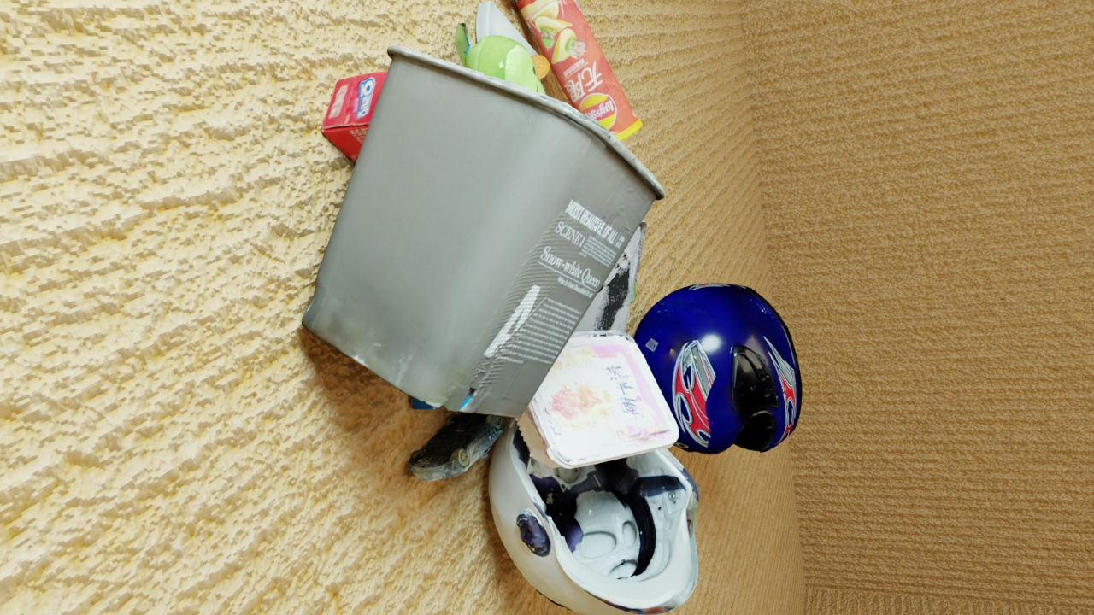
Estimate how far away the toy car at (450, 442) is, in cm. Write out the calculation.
Endpoints: (423, 481), (492, 415)
Real size ≈ 9.1 cm
Apparent size = √((492 - 423)² + (481 - 415)²) = 95 px
Focal length ≈ 780 px
Distance from the camera = focal length · real size / apparent size = 780 · 9.1 / 95 = 74.7 cm
